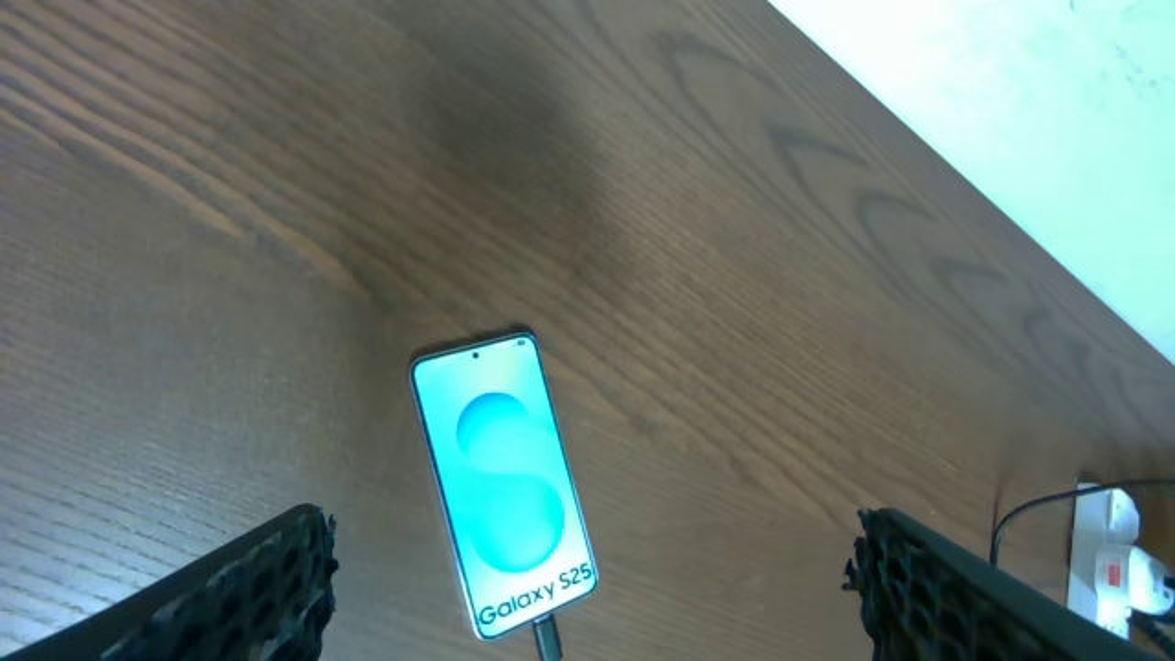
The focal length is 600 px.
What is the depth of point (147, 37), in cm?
27.0
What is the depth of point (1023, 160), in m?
0.52
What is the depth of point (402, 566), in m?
0.29
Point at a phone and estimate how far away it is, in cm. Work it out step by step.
Pixel: (527, 571)
Opposite edges: (468, 344), (539, 616)
Apparent span = √((539 - 468)² + (616 - 344)²) = 281 px
Actual span ≈ 14.6 cm
Distance from the camera = focal length · actual span / apparent span = 600 · 14.6 / 281 = 31.2 cm
